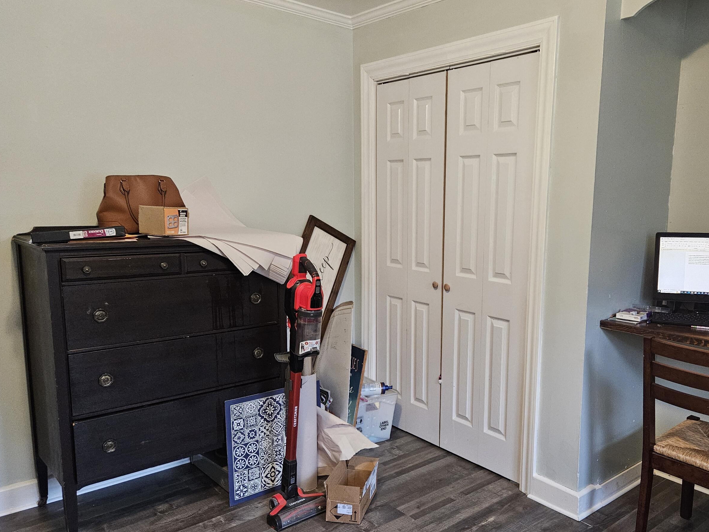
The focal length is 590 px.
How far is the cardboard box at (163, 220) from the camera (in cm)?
257.4
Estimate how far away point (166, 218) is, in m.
2.52
